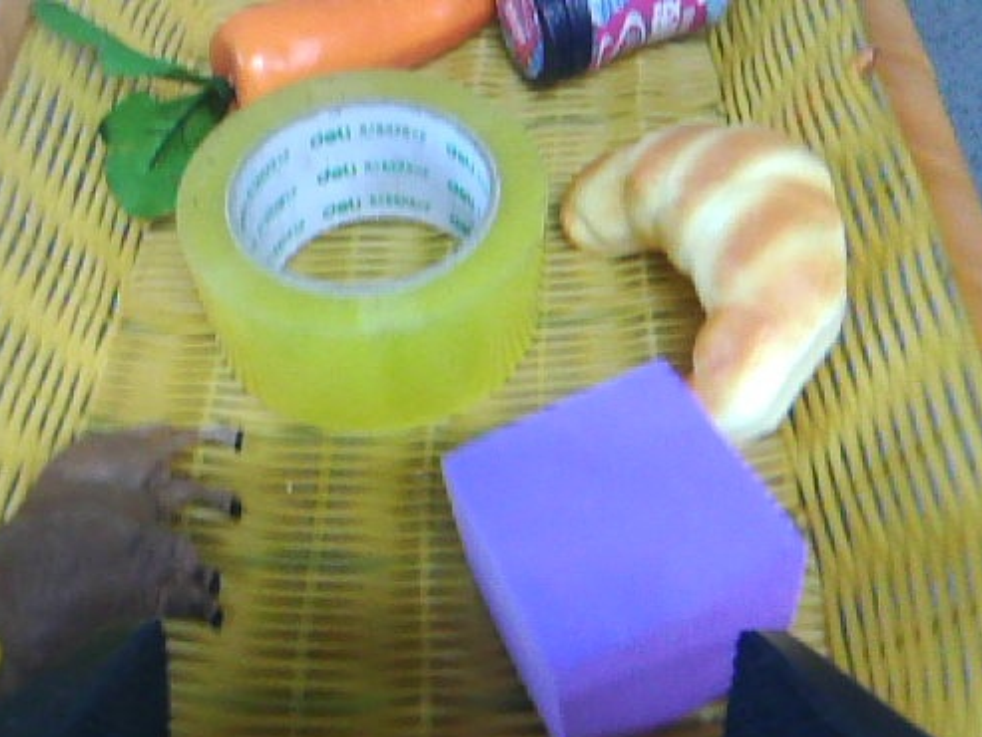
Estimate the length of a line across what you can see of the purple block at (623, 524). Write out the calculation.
Actual size ≈ 7.9 cm
Edges: (567, 398), (704, 703)
Apparent size = √((704 − 567)² + (703 − 398)²) = 334 px
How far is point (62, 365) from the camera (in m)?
0.299
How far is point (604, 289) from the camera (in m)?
0.323
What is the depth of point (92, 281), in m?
0.318
